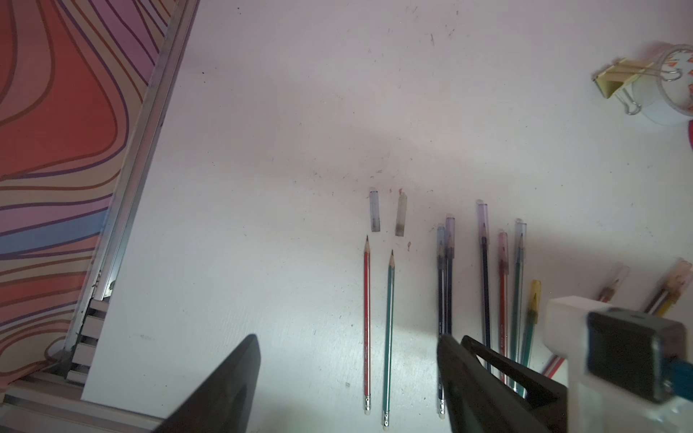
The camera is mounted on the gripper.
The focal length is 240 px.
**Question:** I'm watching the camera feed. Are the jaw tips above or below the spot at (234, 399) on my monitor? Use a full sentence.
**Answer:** In the photo, the jaw tips are above the spot at (234, 399).

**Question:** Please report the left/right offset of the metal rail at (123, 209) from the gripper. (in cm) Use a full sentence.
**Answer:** The lateral move that lines the hand up with the metal rail at (123, 209) is 28.6 centimetres to the left.

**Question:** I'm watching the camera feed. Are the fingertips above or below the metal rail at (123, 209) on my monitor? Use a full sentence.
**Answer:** In the picture, the fingertips are below the metal rail at (123, 209).

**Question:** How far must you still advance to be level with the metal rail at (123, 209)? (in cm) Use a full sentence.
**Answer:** Along where the gripper points, the separation between its tips and the metal rail at (123, 209) is 21.5 centimetres.

